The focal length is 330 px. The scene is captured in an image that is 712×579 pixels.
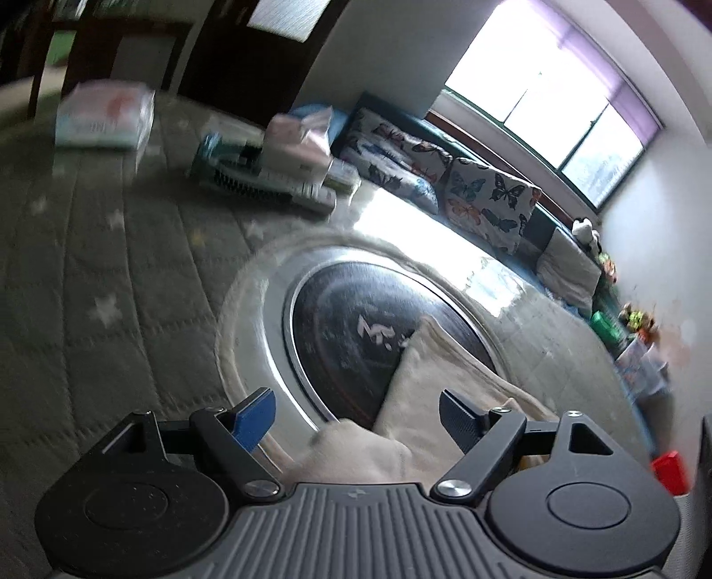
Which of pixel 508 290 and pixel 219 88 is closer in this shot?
pixel 508 290

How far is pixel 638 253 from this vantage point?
2029 millimetres

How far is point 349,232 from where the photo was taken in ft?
1.256

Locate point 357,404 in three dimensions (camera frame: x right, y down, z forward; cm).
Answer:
(0.0, 6.3, 22.7)

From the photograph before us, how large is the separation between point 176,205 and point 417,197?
150.8cm

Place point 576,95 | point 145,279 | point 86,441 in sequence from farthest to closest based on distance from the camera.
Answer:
point 576,95 → point 145,279 → point 86,441

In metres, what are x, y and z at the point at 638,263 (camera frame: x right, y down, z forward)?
(2.350, -0.422, 2.017)

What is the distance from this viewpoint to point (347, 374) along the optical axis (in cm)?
24.0

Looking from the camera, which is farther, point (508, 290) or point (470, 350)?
point (508, 290)

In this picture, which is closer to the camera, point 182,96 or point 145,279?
point 145,279

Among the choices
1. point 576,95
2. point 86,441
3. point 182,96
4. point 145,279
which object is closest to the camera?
point 86,441

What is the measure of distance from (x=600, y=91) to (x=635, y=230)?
1.338 m

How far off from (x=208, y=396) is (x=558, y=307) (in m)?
0.702

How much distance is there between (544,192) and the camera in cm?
246.7

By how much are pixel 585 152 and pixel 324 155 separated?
3.197 metres

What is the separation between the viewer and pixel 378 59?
1.547 meters

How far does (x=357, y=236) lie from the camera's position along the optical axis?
384 mm

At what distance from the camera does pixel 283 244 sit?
1.002 ft

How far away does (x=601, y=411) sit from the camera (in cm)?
41.9

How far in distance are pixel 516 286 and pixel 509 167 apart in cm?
202.9

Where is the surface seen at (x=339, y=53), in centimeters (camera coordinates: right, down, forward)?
(-11.1, -156.1, 153.9)

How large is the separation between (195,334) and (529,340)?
16.70 inches

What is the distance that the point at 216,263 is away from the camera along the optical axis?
0.810ft
